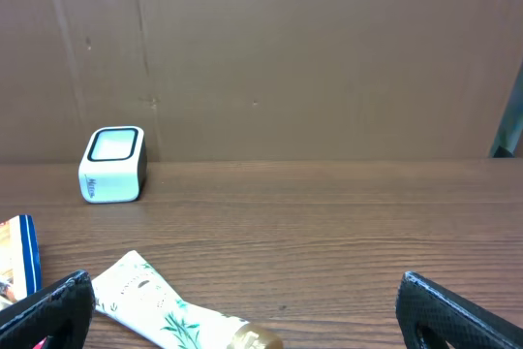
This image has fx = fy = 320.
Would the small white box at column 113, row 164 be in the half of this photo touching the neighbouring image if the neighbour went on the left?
yes
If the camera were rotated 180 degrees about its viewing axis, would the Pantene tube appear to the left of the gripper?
no
